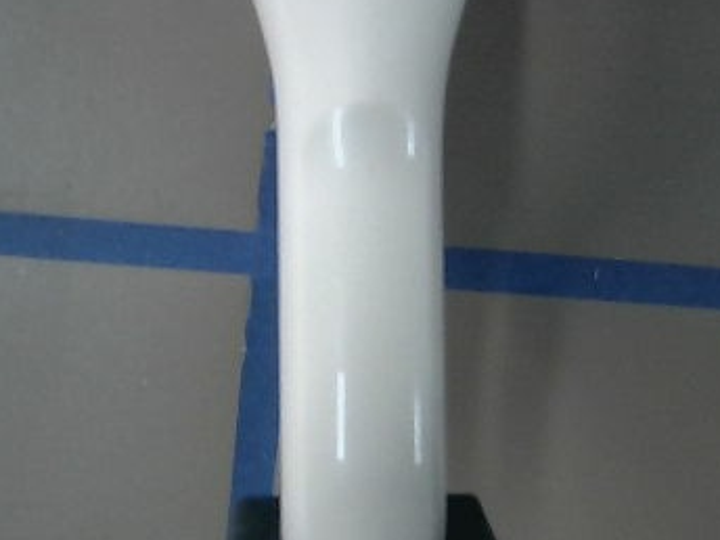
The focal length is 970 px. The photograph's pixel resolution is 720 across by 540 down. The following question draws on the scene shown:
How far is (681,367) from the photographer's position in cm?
22.9

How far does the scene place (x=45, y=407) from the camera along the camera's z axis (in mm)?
215

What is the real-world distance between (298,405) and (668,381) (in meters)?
0.119

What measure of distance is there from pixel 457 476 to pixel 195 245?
3.24 inches

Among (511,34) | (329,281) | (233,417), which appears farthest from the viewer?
(233,417)

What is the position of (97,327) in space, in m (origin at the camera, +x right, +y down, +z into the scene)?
(-0.057, 0.013, 0.210)

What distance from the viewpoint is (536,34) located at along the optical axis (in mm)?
199

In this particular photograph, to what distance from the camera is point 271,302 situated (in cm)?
21.2

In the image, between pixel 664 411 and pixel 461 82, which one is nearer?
pixel 461 82

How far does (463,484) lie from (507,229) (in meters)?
0.063

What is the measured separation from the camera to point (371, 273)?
137 millimetres

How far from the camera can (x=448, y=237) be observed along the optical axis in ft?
0.695

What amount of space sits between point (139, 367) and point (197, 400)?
0.050 feet

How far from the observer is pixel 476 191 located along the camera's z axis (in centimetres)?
20.9

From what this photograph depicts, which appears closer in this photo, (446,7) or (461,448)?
(446,7)

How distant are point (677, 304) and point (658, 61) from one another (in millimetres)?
55

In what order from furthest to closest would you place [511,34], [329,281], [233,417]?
[233,417]
[511,34]
[329,281]

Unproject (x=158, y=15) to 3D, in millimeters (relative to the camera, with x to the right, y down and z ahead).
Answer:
(-40, -50, 188)

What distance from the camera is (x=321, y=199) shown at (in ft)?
0.449

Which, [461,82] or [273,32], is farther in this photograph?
[461,82]

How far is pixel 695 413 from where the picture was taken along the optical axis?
23.3 centimetres

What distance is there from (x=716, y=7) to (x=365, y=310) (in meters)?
0.113

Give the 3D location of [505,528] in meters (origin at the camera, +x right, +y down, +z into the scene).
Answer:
(0.034, 0.061, 0.238)
